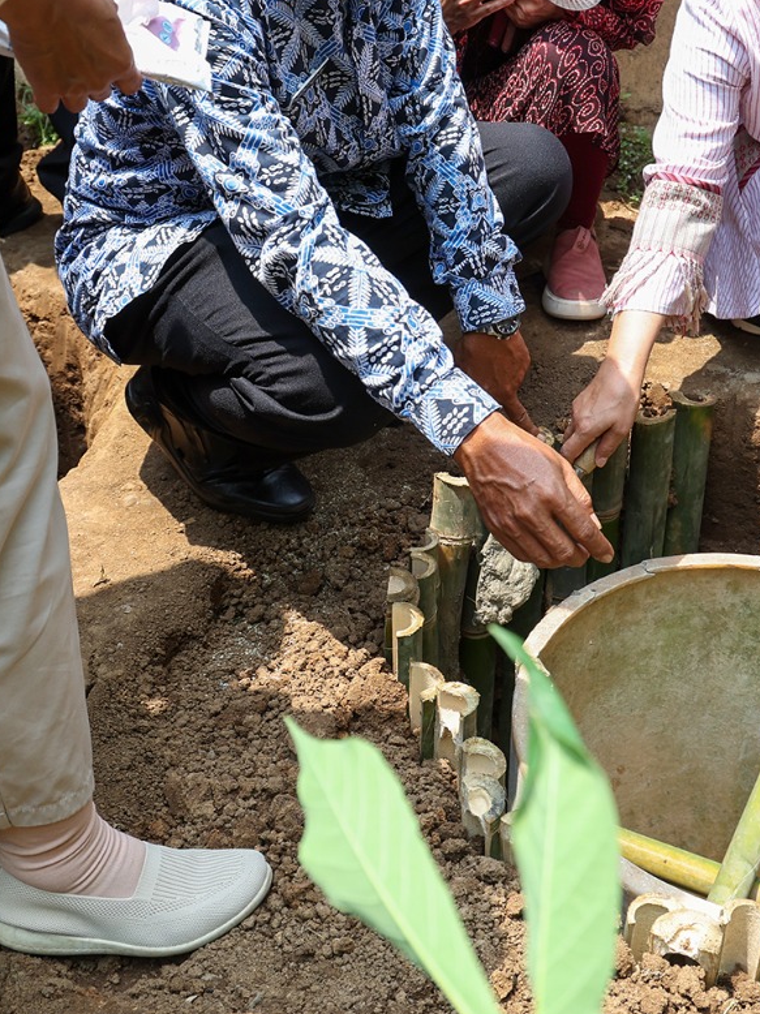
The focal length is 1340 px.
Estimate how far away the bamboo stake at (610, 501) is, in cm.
257.4
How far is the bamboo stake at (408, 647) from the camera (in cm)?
213.3
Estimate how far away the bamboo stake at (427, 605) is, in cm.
224.8
